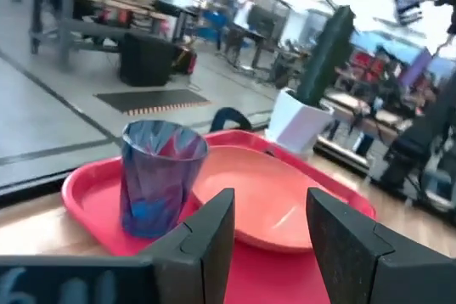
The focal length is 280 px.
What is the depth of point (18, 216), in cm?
28.1
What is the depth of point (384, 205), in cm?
63.7
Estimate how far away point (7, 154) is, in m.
1.578
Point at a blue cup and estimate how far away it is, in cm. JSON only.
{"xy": [165, 149], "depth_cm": 32.5}
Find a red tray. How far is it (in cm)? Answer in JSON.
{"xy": [274, 278], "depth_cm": 32.5}
